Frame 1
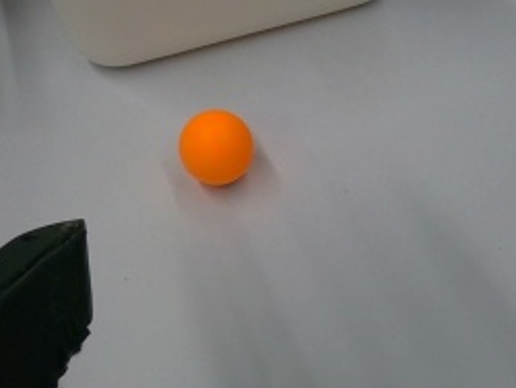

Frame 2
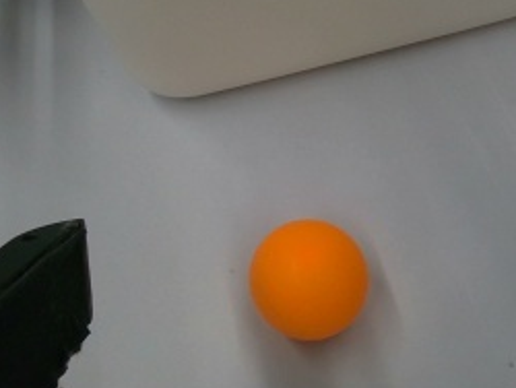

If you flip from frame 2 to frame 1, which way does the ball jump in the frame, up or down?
up
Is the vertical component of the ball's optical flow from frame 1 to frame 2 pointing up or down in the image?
down
